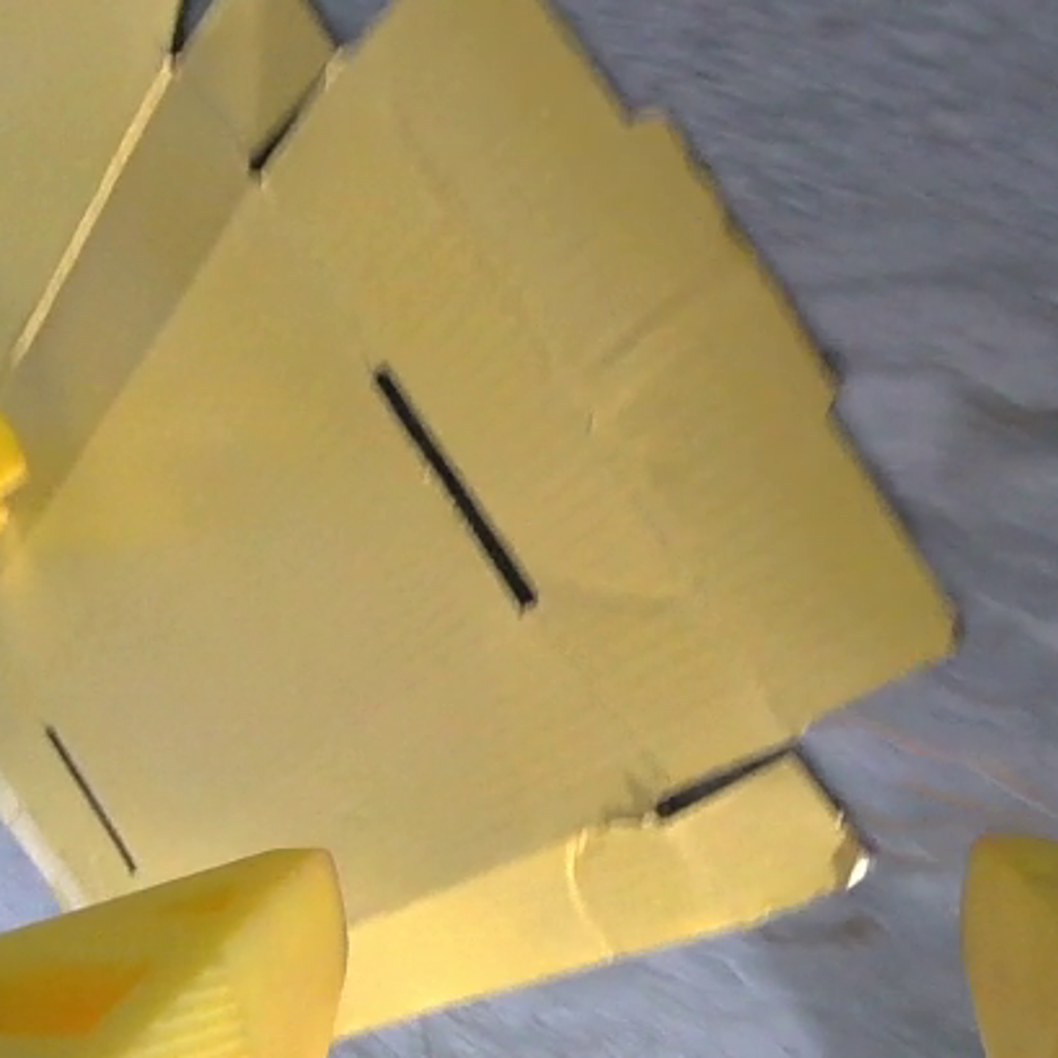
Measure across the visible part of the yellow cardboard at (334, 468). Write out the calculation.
Real size ≈ 19.4 cm
Opposite edges: (119, 133), (642, 947)
Size in the image = √((642 - 119)² + (947 - 133)²) = 968 px
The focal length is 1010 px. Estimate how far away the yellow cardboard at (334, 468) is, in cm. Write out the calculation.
Depth = focal length · real size / size in the image = 1010 · 19.4 / 968 = 20.2 cm
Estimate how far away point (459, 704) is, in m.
0.205
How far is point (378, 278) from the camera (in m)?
0.180
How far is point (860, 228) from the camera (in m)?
0.134
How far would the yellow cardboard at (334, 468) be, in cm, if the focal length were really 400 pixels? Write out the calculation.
Depth = focal length · real size / size in the image = 400 · 19.4 / 968 = 8.0 cm
